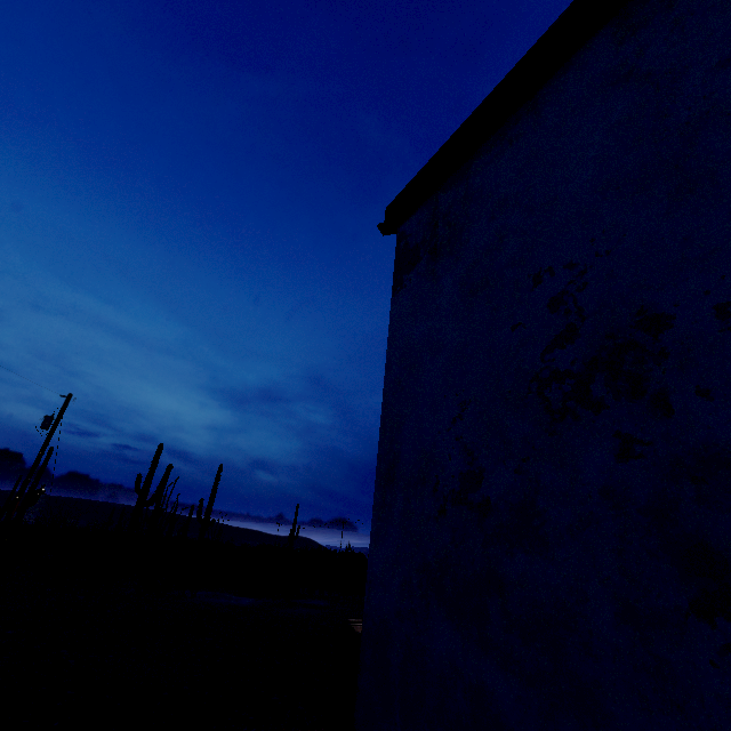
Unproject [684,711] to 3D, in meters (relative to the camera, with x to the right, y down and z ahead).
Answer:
(0.74, 0.80, 0.85)

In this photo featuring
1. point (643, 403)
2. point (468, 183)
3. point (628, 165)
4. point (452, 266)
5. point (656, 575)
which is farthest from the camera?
point (468, 183)

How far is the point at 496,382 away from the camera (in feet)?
5.37

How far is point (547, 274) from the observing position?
1.59 metres

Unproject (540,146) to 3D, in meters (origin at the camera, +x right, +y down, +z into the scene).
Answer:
(0.91, -1.14, 1.90)

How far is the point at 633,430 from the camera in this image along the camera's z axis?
1121mm

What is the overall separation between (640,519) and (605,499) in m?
0.10

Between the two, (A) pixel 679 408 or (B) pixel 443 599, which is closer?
(A) pixel 679 408

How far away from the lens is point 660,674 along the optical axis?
898mm

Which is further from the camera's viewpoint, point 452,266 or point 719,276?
point 452,266

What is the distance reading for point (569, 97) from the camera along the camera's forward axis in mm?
1845

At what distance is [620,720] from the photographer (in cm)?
93

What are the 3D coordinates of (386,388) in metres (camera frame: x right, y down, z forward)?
(0.14, 0.15, 2.39)

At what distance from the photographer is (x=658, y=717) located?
88 cm

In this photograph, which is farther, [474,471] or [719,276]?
[474,471]

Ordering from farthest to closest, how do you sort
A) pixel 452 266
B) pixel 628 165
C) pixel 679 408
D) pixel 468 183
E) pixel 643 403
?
1. pixel 468 183
2. pixel 452 266
3. pixel 628 165
4. pixel 643 403
5. pixel 679 408

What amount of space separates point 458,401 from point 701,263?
101cm

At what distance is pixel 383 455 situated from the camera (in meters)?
2.18

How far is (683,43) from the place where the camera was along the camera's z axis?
1.41m

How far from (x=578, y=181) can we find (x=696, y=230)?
0.61 m

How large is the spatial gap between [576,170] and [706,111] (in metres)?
0.45

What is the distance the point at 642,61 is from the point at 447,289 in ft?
4.11

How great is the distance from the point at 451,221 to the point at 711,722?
237 cm
